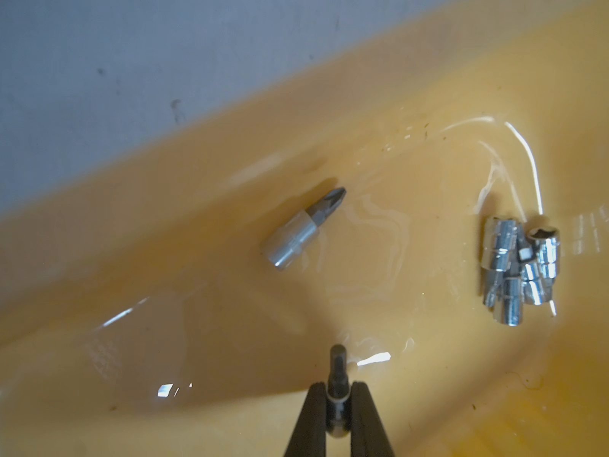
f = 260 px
Given 80 mm, is the box at (533,98) nearer the camera than that?
Answer:
no
Given 300 mm, is point (422,348) nearer the camera than that?
Answer:
yes
Given 50 mm, is point (269,439) nearer the camera than that?
Answer:
no
Given 30 mm, is point (47,128) nearer the camera than that?
Answer:
no
Given 50 mm, is point (149,391) nearer the camera than that?
Answer:
no
Given 61 mm, is point (585,74) nearer the camera than that?
Answer:
no
